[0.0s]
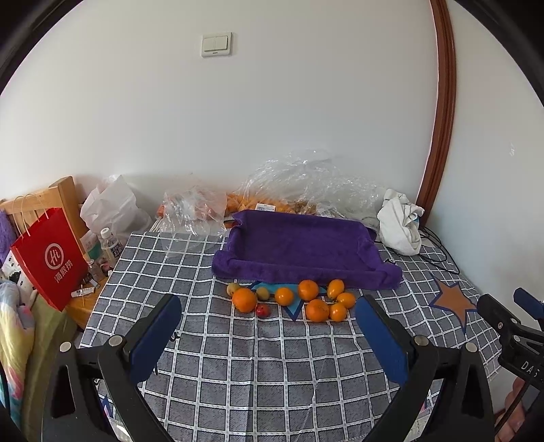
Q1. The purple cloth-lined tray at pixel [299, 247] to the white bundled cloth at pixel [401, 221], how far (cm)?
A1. roughly 29.9 cm

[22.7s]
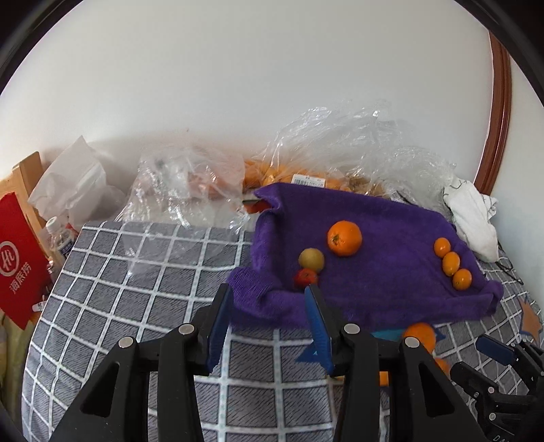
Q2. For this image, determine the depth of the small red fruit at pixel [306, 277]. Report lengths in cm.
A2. roughly 19.4 cm

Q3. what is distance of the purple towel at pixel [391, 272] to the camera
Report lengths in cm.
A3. roughly 22.5 cm

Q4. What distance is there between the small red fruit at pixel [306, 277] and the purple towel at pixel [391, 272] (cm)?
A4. roughly 12.1 cm

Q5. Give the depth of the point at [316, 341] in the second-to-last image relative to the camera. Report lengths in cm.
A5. roughly 29.9 cm

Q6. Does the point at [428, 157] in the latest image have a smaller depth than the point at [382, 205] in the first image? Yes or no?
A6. yes

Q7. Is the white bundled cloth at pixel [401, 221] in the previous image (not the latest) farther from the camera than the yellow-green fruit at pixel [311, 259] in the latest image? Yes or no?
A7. yes

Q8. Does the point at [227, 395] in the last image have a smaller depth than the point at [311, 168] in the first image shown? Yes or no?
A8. yes

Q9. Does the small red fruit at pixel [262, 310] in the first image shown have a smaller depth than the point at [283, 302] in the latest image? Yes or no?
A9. no

